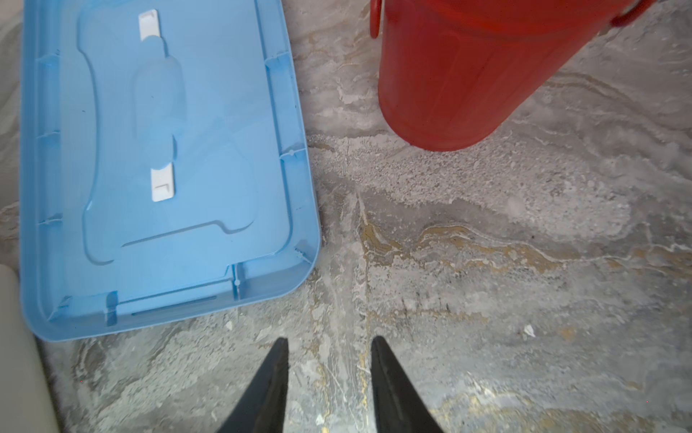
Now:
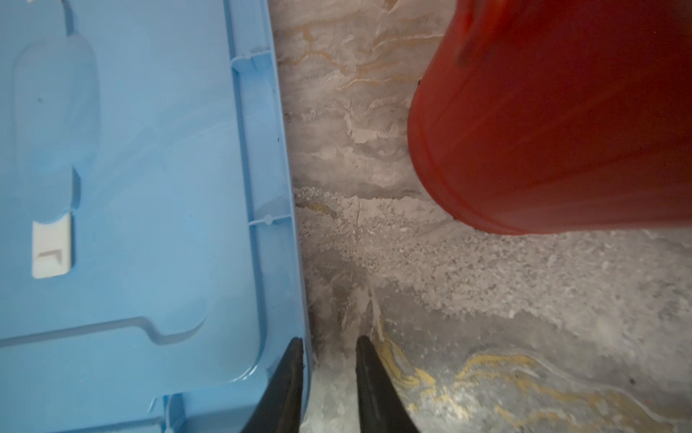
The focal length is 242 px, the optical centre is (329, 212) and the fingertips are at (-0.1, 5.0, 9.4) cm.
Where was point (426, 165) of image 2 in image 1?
[387, 110]
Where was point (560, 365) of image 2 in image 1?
[484, 231]
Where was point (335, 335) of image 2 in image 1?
[336, 224]
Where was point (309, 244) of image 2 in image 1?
[317, 169]
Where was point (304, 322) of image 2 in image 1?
[317, 216]
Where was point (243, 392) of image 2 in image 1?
[280, 262]
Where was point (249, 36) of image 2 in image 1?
[275, 45]
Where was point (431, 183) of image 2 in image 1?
[393, 122]
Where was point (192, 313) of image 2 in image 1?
[246, 215]
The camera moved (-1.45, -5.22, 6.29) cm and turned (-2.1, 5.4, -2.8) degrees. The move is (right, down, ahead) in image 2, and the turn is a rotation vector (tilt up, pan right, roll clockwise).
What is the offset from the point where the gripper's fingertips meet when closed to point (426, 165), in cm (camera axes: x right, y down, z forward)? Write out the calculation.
Match in image 1: (387, 110)
Lens distortion: small, but non-square pixels can throw off triangulation
Depth ≈ 10.5 cm
Right of the camera = (x - centre x) · depth / focal length = (426 - 329) · 10.5 / 242 = 4.2 cm
Down from the camera = (y - centre y) · depth / focal length = (165 - 212) · 10.5 / 242 = -2.0 cm
Offset = (right, down, depth) - fingertips = (4.2, -2.0, 10.5) - (-0.1, 5.0, 9.4) = (4.3, -7.0, 1.1) cm
Is that point where the fingertips would close? no
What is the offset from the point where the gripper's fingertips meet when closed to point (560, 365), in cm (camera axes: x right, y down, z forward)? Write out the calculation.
Match in image 1: (484, 231)
Lens distortion: small
Corrected for the turn = (484, 231) rotated by (2.1, -5.4, 2.8) degrees = (452, 228)
Parallax in y = 228 - 365 = -137 px
Pixels from centre = 228 - 212 = 16 px
Depth = (focal length · move down - pixels from centre · move ahead) / parallax = (242 · (-5.22) - 16 · 6.29) / (-137) = (-1263.24 - 100.64) / (-137) = -1363.88 / (-137) = 10.0 cm
Right of the camera ≈ 9.7 cm
Down from the camera ≈ 5.9 cm
Offset = (right, down, depth) - fingertips = (9.7, 5.9, 10.0) - (-0.1, 5.0, 9.4) = (9.8, 0.9, 0.6) cm
Is that point where the fingertips would close? no
